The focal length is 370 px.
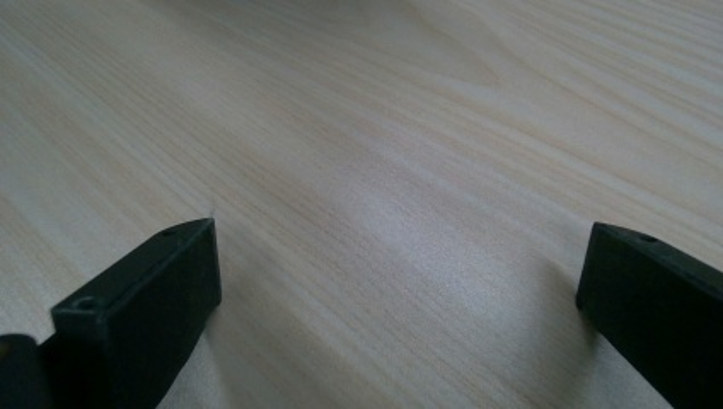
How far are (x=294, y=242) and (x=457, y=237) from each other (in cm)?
4.6

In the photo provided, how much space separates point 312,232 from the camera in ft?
0.35

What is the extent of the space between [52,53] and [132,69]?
0.03 meters

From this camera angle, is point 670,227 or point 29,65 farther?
point 29,65

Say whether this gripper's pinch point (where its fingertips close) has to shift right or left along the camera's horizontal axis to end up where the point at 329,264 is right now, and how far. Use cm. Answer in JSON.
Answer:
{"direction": "left", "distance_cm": 1.7}

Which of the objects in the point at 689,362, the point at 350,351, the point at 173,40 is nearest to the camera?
the point at 689,362

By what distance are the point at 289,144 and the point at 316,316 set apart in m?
0.06

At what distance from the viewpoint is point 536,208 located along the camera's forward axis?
0.358 ft

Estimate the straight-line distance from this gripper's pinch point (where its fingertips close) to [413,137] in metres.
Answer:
0.03

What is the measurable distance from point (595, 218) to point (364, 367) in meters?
0.08

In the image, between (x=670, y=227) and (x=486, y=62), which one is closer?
(x=670, y=227)

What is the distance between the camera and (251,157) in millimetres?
117

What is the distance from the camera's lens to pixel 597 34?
144 mm

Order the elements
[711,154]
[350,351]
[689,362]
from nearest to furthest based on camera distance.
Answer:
1. [689,362]
2. [350,351]
3. [711,154]

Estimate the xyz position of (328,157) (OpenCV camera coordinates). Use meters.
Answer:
(-0.010, -0.015, 0.117)

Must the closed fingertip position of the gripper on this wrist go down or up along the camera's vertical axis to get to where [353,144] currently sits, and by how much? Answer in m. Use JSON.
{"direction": "up", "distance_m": 0.026}

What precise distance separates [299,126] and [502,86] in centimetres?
7.3

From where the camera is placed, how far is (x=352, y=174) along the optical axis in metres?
0.12

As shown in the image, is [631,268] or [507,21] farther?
[507,21]

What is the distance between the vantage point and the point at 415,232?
10.6 cm

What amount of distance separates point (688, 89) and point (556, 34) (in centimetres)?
4.9

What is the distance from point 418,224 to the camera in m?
0.11

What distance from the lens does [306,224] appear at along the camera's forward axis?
10.7 centimetres

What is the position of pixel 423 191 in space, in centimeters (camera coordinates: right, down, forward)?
(1.9, -0.4, 11.2)

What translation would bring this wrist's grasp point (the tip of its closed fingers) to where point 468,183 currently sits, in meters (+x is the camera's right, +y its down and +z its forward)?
(0.024, -0.013, 0.001)

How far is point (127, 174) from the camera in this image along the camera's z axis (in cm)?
11.5

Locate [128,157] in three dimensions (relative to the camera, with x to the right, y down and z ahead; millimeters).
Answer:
(-74, -15, 118)
